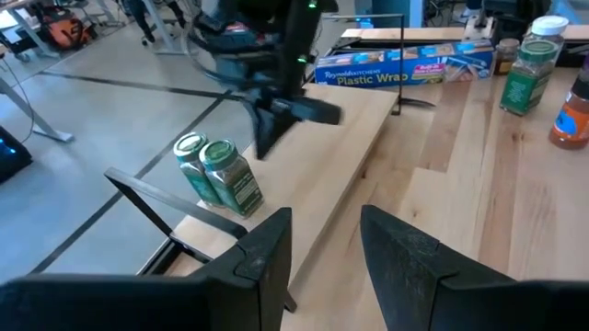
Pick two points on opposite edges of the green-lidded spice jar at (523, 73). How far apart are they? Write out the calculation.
True span ≈ 5.6 cm
Edges: (511, 69), (547, 83)
Span in pixels = √((547 − 511)² + (83 − 69)²) = 39 px
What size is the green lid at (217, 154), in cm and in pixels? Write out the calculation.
True span ≈ 4.1 cm
Edges: (202, 162), (235, 146)
Span in pixels = √((235 − 202)² + (162 − 146)²) = 37 px
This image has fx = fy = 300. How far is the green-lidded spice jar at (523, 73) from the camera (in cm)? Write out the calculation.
Distance from the camera = focal length × true span ÷ span in pixels = 300 × 5.6 ÷ 39 = 43.1 cm
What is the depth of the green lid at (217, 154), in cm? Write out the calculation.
Distance from the camera = focal length × true span ÷ span in pixels = 300 × 4.1 ÷ 37 = 33.2 cm
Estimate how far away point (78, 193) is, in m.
2.03
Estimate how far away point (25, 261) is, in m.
1.68
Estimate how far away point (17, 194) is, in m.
2.19
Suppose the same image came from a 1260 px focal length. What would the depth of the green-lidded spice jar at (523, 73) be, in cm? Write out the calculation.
Distance from the camera = focal length × true span ÷ span in pixels = 1260 × 5.6 ÷ 39 = 180.9 cm
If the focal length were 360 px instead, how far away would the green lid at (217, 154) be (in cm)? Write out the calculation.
Distance from the camera = focal length × true span ÷ span in pixels = 360 × 4.1 ÷ 37 = 39.9 cm
